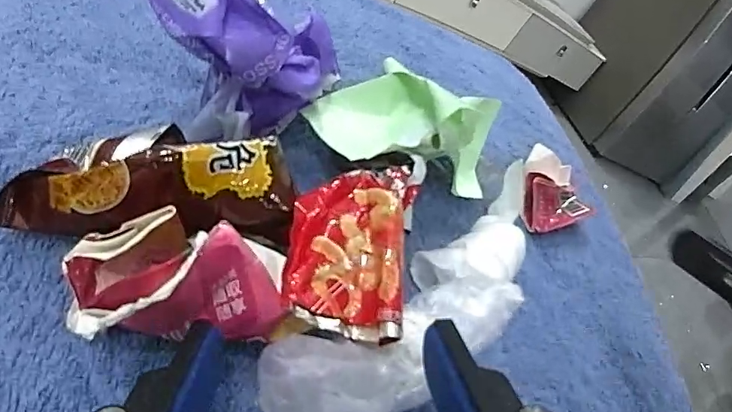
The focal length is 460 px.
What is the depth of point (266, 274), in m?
0.130
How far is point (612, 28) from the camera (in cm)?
178.8
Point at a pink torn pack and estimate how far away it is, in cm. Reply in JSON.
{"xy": [179, 284], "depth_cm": 12.1}
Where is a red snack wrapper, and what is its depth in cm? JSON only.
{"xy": [349, 262], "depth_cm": 13.1}
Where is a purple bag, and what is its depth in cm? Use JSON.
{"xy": [240, 24], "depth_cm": 14.7}
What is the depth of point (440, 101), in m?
0.193
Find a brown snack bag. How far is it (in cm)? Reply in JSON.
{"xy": [151, 186], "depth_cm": 13.1}
